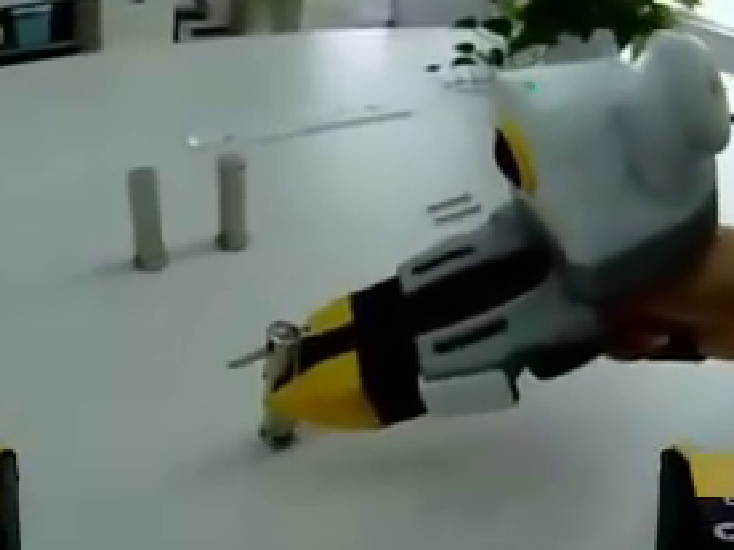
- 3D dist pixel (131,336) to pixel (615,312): 24.5 cm
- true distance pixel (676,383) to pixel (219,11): 456.1 cm
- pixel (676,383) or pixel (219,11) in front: pixel (676,383)
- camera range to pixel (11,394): 24.1 cm
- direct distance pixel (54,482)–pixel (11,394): 6.4 cm
